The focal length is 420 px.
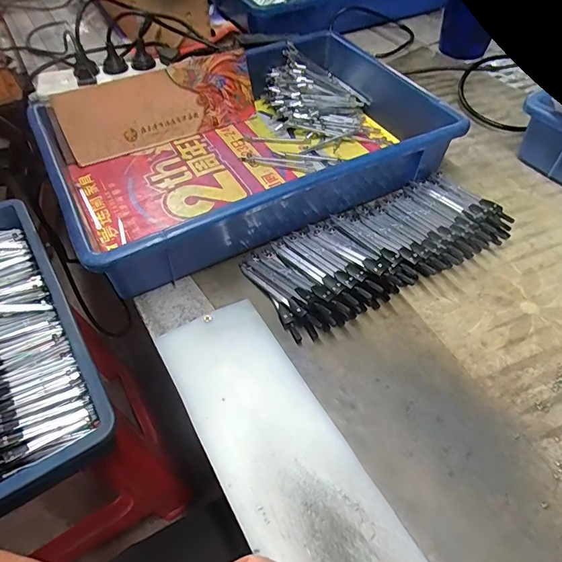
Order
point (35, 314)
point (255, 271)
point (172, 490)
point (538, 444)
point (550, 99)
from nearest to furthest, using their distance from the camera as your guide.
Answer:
point (538, 444), point (255, 271), point (550, 99), point (35, 314), point (172, 490)

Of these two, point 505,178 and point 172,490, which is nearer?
point 505,178

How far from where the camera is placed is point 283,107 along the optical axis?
558mm

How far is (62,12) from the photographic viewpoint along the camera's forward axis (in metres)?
0.705

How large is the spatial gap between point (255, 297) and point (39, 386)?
0.946 ft

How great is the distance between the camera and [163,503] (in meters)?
0.754

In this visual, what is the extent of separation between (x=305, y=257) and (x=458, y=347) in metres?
0.162

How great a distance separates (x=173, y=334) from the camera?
0.375m

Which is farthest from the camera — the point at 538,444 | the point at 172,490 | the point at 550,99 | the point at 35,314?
the point at 172,490

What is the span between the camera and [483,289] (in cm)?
41.4

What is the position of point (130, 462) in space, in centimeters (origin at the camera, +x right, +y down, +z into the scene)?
(-25.1, 30.2, 70.5)

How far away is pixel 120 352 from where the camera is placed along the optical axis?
39.00 inches

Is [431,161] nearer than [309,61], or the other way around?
[431,161]

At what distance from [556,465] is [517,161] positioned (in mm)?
369

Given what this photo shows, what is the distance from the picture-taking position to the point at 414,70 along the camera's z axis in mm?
643

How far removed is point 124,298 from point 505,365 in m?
0.349

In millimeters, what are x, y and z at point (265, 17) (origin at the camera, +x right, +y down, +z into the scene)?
(-24, -400, 641)

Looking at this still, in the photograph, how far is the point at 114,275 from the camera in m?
0.357

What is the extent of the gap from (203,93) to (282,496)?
46.3 centimetres

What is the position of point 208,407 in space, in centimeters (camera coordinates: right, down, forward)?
(-5.7, 9.9, 33.0)

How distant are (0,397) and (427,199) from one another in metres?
0.523

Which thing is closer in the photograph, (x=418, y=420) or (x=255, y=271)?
(x=418, y=420)

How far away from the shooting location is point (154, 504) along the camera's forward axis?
748 millimetres
